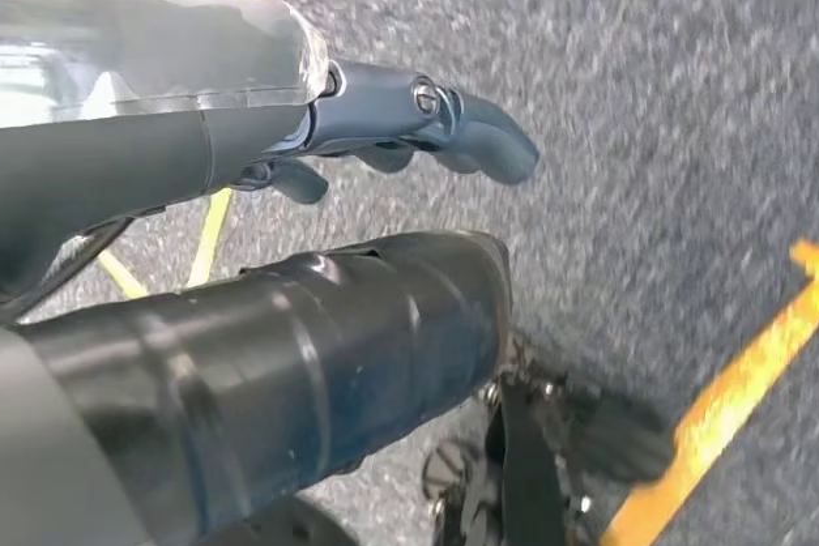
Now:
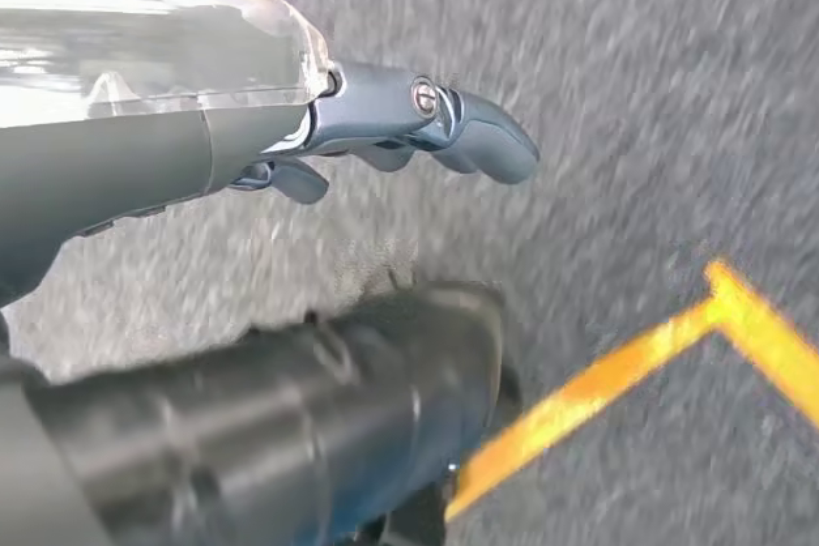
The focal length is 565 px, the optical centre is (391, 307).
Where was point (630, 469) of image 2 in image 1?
[792, 504]
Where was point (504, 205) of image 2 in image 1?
[544, 252]
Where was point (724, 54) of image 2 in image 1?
[719, 26]
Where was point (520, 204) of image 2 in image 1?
[560, 246]
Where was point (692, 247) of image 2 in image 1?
[765, 233]
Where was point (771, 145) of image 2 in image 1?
[812, 98]
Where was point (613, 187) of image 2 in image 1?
[651, 199]
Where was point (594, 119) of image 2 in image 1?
[605, 138]
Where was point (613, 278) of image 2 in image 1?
[687, 294]
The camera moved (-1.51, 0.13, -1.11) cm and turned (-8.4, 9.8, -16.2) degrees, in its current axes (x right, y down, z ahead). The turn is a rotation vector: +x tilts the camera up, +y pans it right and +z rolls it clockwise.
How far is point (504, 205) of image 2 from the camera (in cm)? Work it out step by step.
Same point in image 1: (544, 252)
Lens distortion: small
Without the rotation = (544, 252) rotated by (8.4, -9.8, 16.2) degrees = (468, 202)
Shift in x = 468 - 504 = -36 px
Pixels from centre = 468 - 391 = 77 px
Depth = (focal length × move right - pixels from centre × move ahead) / shift = (565 × (-1.51) - 77 × (-1.11)) / (-36) = (-853.15 - (-85.47)) / (-36) = -767.68 / (-36) = 21.3 cm
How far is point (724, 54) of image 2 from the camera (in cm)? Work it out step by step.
Same point in image 1: (719, 26)
Lens distortion: small
Without the rotation = (719, 26) rotated by (8.4, -9.8, 16.2) degrees = (692, 39)
Shift in x = 692 - 724 = -32 px
Pixels from centre = 692 - 391 = 301 px
Depth = (focal length × move right - pixels from centre × move ahead) / shift = (565 × (-1.51) - 301 × (-1.11)) / (-32) = (-853.15 - (-334.11)) / (-32) = -519.04 / (-32) = 16.2 cm
